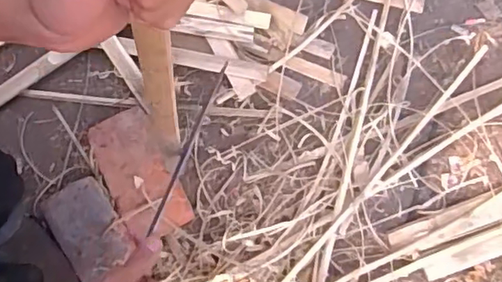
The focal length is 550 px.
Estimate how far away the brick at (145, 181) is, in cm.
74.9
